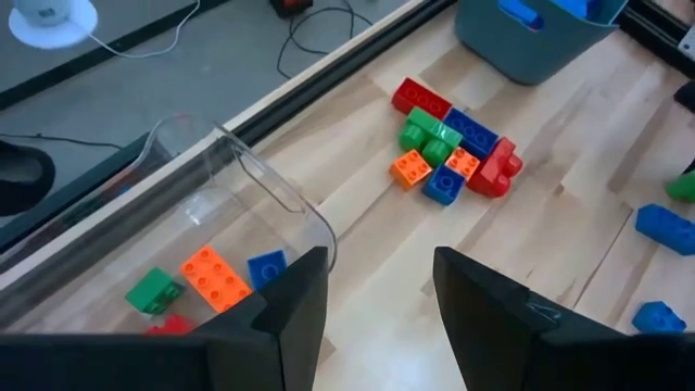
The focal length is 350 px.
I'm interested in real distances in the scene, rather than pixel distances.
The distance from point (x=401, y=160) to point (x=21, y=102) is 59.9 inches.
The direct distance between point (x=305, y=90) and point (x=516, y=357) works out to 14.7 inches.
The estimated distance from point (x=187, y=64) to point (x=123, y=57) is 9.5 inches.
